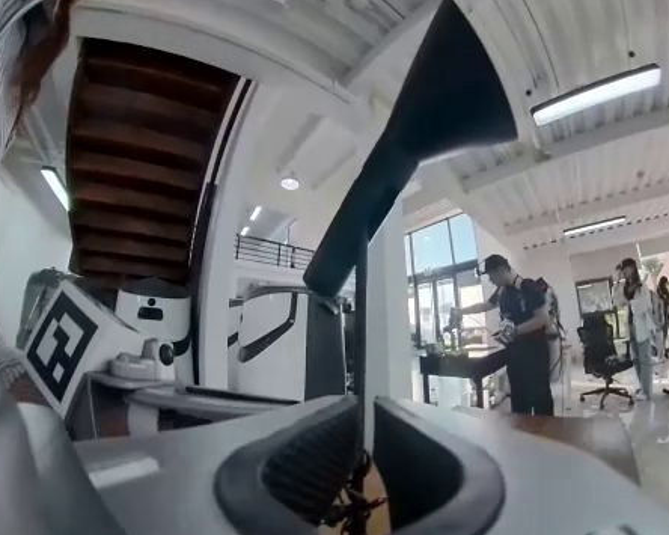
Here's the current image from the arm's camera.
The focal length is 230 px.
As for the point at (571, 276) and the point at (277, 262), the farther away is the point at (277, 262).
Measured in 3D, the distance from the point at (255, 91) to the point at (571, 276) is 636 cm.
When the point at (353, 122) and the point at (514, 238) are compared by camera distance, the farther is the point at (514, 238).
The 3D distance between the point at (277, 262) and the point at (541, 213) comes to 720 cm.
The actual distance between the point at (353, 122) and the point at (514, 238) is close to 433 cm.
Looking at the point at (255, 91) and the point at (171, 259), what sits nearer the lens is the point at (255, 91).
